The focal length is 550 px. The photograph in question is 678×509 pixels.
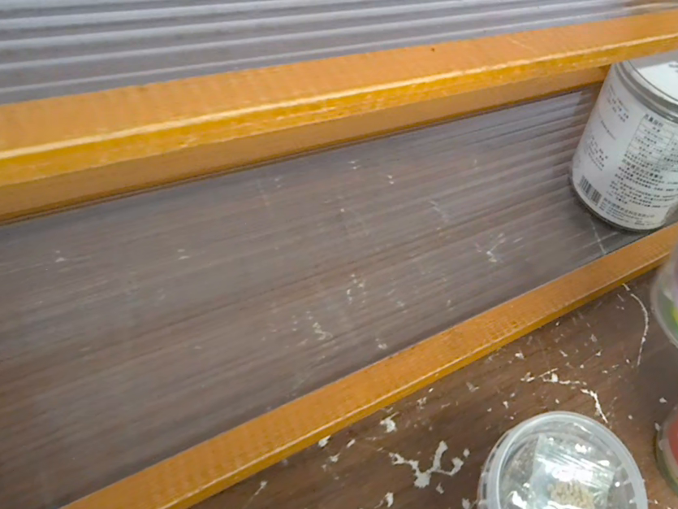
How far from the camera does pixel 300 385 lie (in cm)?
29.5

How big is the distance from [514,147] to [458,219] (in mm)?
88

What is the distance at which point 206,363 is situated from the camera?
0.995 ft

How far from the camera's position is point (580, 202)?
37.0 cm

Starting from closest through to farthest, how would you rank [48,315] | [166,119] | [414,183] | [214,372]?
[166,119]
[214,372]
[48,315]
[414,183]

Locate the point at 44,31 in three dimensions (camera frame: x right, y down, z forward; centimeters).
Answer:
(-8.2, -6.2, 20.5)

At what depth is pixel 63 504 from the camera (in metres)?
0.268

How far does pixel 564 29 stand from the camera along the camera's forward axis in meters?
0.223

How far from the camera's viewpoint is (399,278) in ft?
1.100

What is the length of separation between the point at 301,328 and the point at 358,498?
3.59 inches

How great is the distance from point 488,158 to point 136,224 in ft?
0.735

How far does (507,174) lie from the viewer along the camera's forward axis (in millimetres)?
387

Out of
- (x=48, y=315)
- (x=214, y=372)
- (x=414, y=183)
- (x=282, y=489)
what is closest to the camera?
(x=282, y=489)

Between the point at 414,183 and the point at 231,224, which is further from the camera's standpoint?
the point at 414,183

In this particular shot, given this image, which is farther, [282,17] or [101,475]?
[101,475]

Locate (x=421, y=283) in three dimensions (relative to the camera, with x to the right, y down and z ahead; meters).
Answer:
(0.051, 0.016, 0.333)

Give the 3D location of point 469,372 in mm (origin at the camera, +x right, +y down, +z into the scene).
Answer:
(73, 63, 301)

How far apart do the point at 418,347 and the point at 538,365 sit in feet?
0.254

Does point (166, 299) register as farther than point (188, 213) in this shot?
No

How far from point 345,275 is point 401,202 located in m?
0.067

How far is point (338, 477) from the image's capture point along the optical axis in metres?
0.271

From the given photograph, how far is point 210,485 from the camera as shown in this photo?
0.824ft
